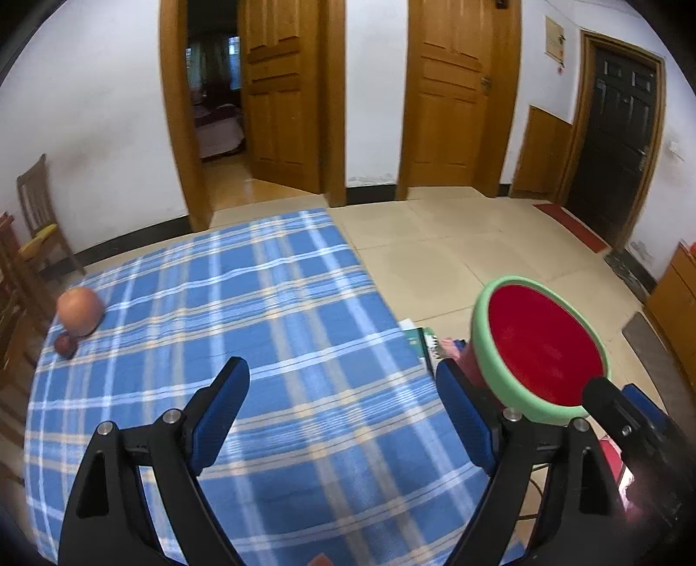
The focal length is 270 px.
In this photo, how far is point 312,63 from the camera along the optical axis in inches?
46.06

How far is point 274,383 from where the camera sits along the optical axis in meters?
0.222

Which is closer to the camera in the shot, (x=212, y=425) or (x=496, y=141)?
(x=212, y=425)

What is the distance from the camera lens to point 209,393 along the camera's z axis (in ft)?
0.264

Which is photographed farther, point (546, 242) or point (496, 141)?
point (496, 141)

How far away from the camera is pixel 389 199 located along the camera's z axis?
171.1cm

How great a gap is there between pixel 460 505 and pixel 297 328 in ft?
0.733

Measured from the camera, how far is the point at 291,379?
22.6 centimetres

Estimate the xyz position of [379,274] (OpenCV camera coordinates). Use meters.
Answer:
(0.152, -0.062, 1.176)

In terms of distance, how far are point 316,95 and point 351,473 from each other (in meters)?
1.741

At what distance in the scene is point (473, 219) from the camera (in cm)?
160.1

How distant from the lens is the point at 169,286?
0.311 m

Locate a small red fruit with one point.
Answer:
(64, 344)

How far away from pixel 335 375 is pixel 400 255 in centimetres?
111.4

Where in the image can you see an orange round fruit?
(79, 311)

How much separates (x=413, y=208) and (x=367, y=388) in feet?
5.292

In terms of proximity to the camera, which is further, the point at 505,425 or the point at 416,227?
the point at 416,227

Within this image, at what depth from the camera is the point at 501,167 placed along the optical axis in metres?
1.724

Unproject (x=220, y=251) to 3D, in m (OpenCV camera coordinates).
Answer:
(-0.183, -0.053, 0.362)

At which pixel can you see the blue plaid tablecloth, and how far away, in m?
[261, 305], 0.289 m
